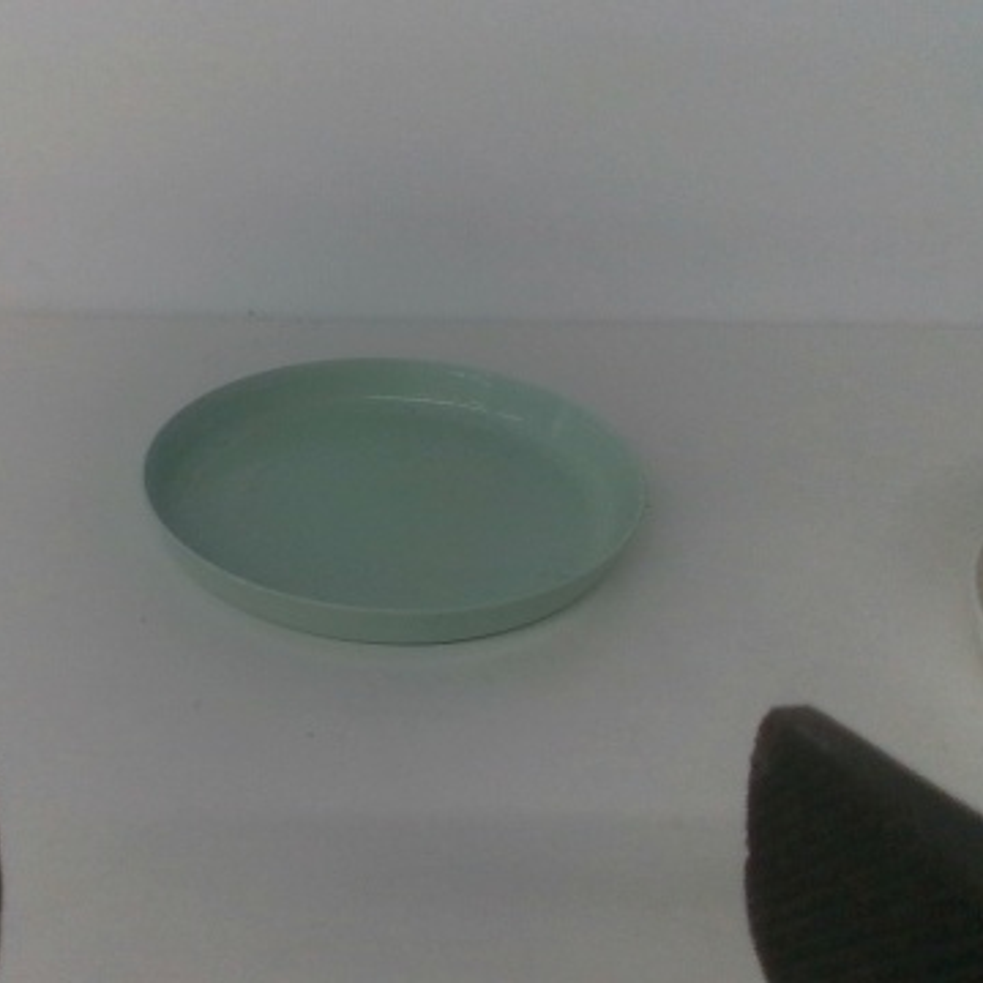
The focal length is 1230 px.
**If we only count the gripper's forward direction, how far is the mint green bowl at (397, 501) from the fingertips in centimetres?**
34.4

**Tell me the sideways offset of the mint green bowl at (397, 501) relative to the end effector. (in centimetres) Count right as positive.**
2.2

